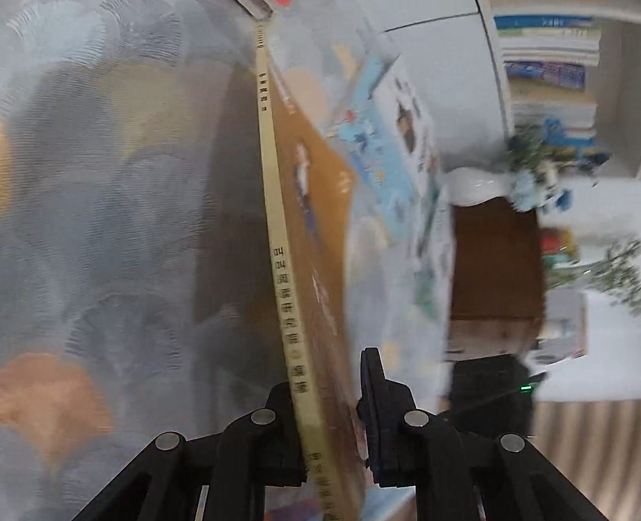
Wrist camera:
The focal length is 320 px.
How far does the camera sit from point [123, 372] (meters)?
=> I'd estimate 0.102m.
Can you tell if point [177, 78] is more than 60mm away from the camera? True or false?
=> true
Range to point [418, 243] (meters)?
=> Estimated at 0.414m.
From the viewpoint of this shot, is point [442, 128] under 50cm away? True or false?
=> false
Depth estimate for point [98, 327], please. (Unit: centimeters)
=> Its depth is about 9.5cm.
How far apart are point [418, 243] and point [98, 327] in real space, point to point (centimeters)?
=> I get 38.9cm.
